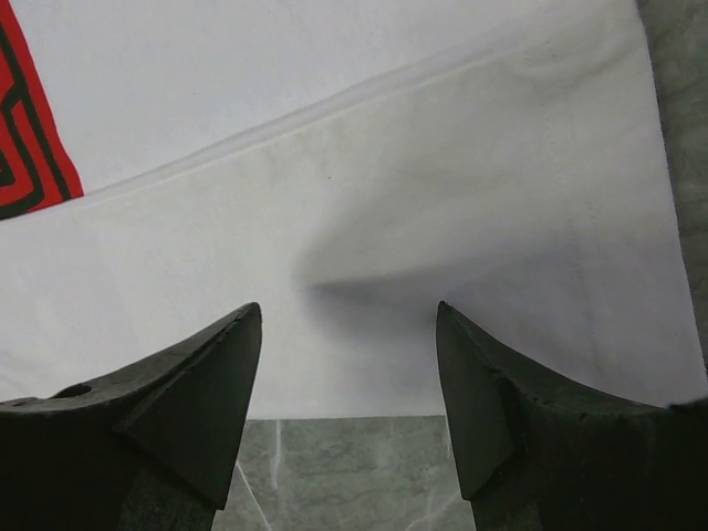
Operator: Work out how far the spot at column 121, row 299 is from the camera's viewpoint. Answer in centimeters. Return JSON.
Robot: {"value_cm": 21.5}
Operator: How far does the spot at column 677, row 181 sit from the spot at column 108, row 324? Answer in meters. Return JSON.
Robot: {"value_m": 0.248}
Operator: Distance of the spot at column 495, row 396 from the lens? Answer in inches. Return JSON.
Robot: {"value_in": 3.2}
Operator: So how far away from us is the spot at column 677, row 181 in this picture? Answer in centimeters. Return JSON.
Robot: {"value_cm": 11.6}
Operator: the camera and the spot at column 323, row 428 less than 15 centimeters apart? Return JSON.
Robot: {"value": false}
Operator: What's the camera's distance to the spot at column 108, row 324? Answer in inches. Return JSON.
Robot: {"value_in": 8.8}
